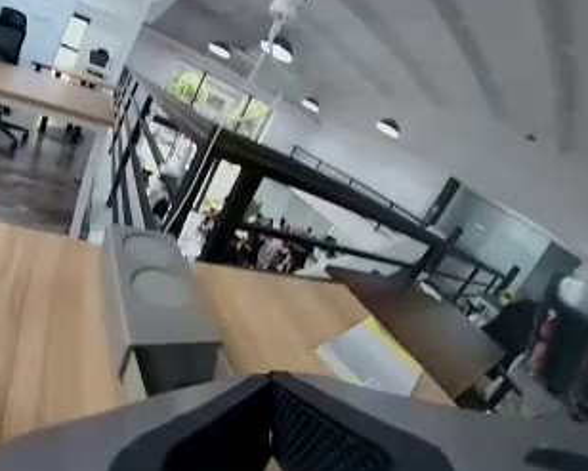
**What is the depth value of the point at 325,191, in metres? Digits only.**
0.923

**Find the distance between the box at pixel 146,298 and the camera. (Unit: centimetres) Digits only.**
31.8

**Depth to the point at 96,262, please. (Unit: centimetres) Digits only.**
41.0

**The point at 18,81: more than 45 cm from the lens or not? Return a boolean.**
True

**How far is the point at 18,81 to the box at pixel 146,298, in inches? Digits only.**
66.8

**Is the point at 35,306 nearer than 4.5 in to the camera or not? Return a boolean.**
False

